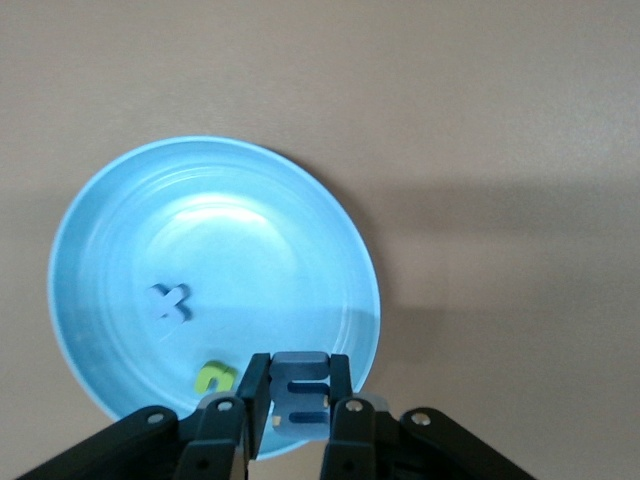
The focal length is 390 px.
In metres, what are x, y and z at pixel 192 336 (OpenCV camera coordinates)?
(-0.085, 0.060, 0.253)

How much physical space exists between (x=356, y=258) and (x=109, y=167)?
0.485 feet

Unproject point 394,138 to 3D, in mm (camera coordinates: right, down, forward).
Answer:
(41, -61, 224)

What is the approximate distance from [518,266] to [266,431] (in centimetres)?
18.6

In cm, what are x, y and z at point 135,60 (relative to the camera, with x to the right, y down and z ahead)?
(-11.3, -11.0, 23.0)

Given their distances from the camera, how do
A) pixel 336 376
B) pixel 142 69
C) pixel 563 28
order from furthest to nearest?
pixel 142 69 > pixel 563 28 > pixel 336 376

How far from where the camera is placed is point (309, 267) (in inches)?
9.31

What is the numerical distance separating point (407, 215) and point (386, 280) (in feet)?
0.137

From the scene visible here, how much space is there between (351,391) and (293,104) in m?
0.164

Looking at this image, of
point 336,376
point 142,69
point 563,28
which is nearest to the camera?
point 336,376

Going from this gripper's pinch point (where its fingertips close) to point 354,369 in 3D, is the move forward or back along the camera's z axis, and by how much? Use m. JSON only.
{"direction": "forward", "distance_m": 0.065}

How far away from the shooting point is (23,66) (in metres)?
0.238

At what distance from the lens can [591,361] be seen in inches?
9.26

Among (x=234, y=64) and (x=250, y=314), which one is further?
(x=250, y=314)

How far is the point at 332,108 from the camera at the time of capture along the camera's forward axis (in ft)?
0.735

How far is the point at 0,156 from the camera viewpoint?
0.250 m

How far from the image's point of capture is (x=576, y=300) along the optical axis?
0.229 m

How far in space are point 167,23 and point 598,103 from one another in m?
0.247

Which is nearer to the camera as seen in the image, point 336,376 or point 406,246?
point 336,376

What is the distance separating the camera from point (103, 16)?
22.7cm

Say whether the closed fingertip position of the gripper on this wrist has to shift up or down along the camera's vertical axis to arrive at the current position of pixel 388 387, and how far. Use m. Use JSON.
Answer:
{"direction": "down", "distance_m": 0.031}

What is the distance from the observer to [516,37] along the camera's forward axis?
0.208 metres

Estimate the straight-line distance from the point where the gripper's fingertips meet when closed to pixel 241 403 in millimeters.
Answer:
49

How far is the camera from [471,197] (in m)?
0.225

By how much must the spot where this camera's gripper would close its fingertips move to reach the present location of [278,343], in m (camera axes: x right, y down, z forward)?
(-0.018, 0.001, 0.082)

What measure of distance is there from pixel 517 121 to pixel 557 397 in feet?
0.563
